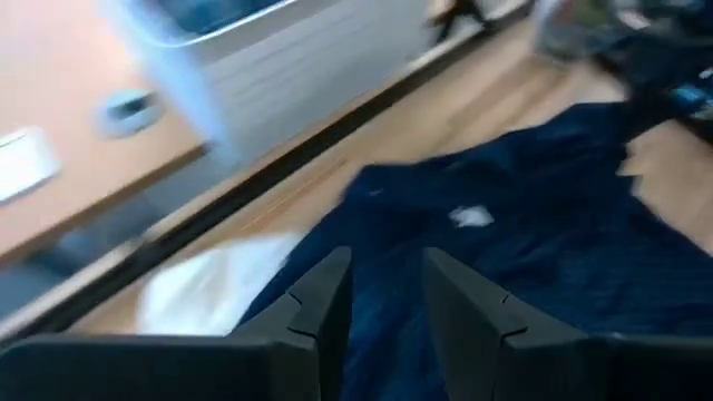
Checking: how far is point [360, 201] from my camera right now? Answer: Around 43.0 centimetres
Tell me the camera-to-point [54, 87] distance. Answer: Around 46.6 centimetres
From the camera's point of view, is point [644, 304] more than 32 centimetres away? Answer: Yes
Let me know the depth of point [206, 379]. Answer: Around 3.5 centimetres
